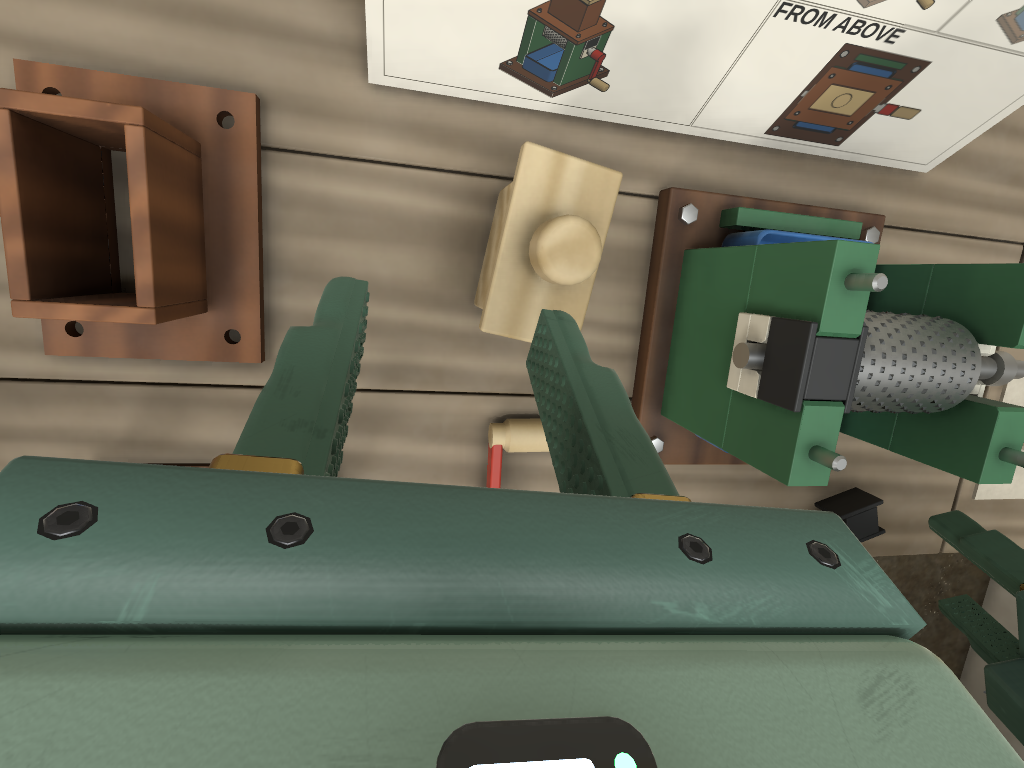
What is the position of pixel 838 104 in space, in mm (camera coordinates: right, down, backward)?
(212, -182, -334)

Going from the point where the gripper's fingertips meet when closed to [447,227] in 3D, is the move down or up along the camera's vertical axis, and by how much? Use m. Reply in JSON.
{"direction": "up", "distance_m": 0.086}

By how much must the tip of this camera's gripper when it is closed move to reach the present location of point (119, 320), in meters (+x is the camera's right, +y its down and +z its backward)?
(-0.167, -0.012, -0.090)

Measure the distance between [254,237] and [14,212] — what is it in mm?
106

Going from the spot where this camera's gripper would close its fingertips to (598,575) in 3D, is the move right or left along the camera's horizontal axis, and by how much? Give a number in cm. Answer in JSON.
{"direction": "right", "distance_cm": 2.8}

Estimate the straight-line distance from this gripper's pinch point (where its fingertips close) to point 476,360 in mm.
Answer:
212

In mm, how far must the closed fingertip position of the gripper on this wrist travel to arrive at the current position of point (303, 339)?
51

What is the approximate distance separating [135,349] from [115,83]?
0.477ft

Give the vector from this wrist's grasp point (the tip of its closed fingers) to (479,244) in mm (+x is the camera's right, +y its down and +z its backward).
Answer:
(-5, -77, -195)

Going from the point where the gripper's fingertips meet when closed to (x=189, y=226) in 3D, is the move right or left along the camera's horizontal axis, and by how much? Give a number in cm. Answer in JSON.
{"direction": "left", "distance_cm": 15.8}

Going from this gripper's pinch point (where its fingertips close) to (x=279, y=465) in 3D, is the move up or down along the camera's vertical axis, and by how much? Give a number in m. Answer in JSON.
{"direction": "down", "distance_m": 0.029}

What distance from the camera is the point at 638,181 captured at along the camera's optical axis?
36.0 cm

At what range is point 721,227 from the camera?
1.176 ft

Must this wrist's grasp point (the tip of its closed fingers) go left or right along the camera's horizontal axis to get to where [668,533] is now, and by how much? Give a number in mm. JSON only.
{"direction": "right", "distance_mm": 39}

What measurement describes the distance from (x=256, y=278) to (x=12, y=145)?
0.116 meters

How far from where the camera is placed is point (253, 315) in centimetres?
31.7

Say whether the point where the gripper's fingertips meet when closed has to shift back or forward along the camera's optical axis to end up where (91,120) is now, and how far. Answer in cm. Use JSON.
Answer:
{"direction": "forward", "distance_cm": 7.4}

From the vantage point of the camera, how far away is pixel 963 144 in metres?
0.372

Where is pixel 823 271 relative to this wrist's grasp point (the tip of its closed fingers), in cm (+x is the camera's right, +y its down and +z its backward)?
(16.3, -3.5, -8.9)

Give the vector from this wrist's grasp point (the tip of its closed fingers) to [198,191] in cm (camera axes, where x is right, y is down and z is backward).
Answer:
(-16.0, -9.1, -13.9)
